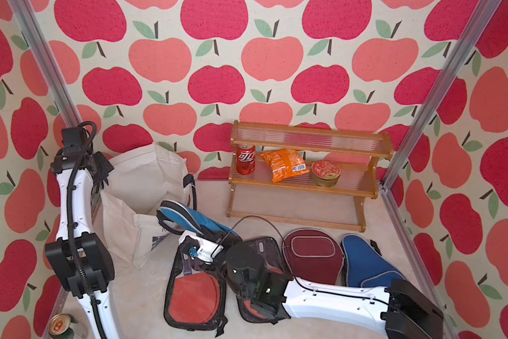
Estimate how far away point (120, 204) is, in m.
0.86
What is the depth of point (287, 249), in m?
0.99
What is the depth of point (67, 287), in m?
0.59
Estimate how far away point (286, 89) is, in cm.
98.8
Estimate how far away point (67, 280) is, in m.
0.59
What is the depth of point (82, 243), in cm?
55.9
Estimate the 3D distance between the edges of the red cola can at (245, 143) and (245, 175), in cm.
11.3
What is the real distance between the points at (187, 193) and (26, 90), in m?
0.52
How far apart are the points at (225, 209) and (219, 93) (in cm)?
41.1
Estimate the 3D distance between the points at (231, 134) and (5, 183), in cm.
61.5
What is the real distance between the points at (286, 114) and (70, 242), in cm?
81.2
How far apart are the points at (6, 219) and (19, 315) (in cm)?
26.2
